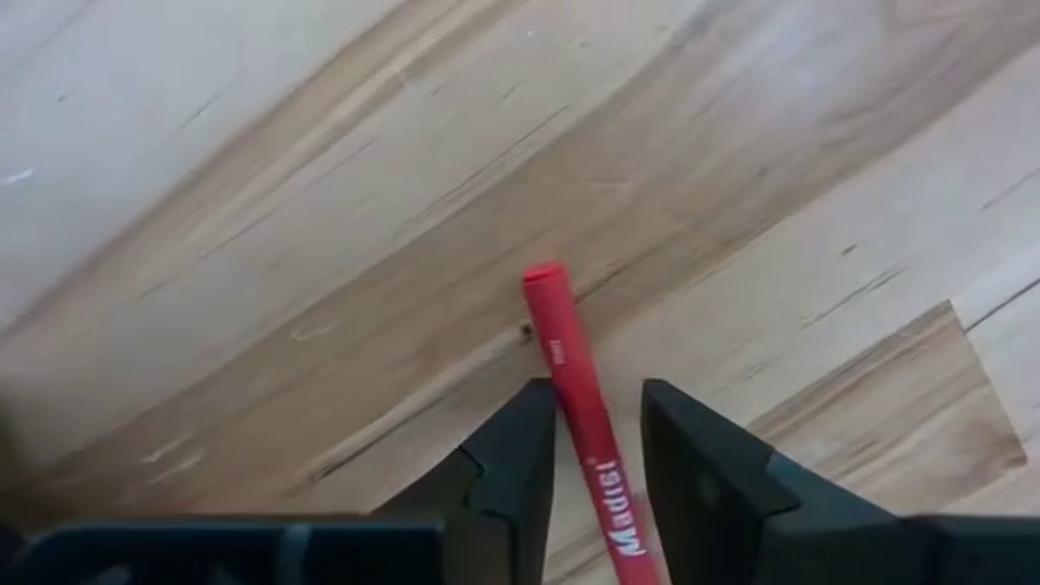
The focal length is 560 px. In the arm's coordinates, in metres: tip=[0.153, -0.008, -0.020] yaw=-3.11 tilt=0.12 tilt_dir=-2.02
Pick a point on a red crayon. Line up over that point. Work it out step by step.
Red crayon: pixel (561, 332)
Where the gripper would land: (607, 407)
Gap right in the picture ≈ -0.009 m
Gap up in the picture ≈ 0.018 m
Picture right, in the arm's axes = (cos(yaw), sin(yaw)) = (cos(-3.11), sin(-3.11)) = (-1.000, -0.032)
Picture up, in the arm's axes = (-sin(yaw), cos(yaw)) = (0.032, -1.000)
Move = gap right × picture right + gap up × picture up = -0.009 × (-1.000, -0.032) + 0.018 × (0.032, -1.000) = (0.010, -0.018) m
Target = tip + move = (0.153, -0.008) + (0.010, -0.018) = (0.163, -0.026) m
Distance to move = √(0.010² + (-0.018)²) = 0.021 m
Already lined up (within 0.02 m)? 0.021 ≥ 0.02, so no
